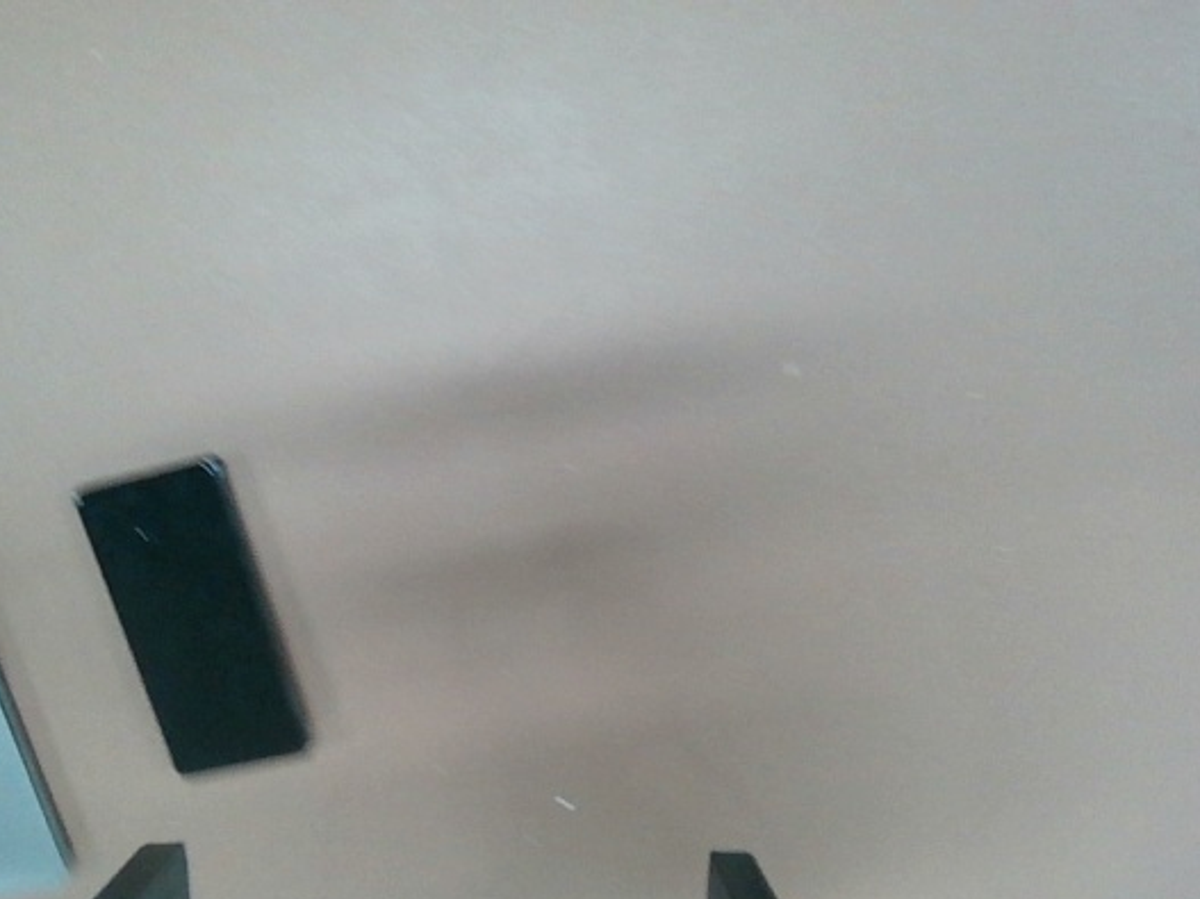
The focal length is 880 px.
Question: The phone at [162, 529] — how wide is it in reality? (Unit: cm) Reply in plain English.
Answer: For the phone at [162, 529], the width is 7.3cm.

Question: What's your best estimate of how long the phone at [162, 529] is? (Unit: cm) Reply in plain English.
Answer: Along its longest axis, the phone at [162, 529] measures 15.5cm.

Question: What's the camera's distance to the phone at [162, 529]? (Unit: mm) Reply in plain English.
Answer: Along the camera's viewing axis, the phone at [162, 529] is 420mm out.

